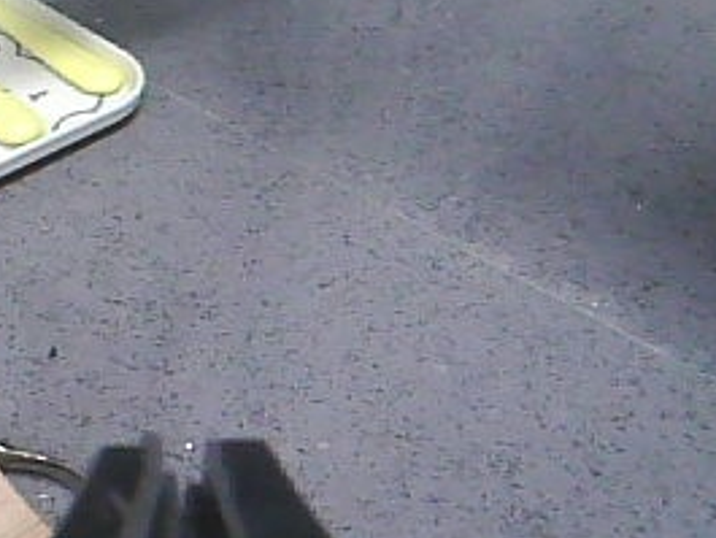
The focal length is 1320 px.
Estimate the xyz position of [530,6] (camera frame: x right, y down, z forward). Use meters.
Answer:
(0.087, -0.134, 0.692)

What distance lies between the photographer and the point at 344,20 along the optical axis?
66.3 centimetres

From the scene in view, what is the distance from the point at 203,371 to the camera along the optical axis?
45.4 cm

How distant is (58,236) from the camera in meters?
0.50

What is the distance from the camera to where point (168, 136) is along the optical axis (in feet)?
1.85

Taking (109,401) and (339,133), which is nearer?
(109,401)

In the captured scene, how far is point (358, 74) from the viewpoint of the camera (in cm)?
62.1

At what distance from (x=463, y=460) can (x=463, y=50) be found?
0.885ft

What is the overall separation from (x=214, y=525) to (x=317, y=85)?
51.4 cm

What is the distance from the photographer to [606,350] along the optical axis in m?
0.49

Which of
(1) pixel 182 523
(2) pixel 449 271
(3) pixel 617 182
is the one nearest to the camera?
(1) pixel 182 523

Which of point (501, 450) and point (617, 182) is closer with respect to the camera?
point (501, 450)

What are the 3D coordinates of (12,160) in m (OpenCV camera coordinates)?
(-0.138, -0.043, 0.516)

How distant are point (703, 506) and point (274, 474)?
34.9 cm

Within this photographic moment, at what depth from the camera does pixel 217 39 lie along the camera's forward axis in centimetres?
63.5

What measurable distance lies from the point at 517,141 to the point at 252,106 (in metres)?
0.12

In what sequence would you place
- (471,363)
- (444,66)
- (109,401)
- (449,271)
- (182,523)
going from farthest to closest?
(444,66) > (449,271) > (471,363) > (109,401) > (182,523)

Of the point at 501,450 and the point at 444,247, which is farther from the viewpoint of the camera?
the point at 444,247

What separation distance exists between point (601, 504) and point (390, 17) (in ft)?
1.03

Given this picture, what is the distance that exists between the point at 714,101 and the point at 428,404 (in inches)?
10.10

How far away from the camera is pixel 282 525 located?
0.10 m

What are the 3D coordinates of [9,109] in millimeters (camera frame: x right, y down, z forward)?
(-149, -68, 554)

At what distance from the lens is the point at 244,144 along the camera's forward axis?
56.6 cm
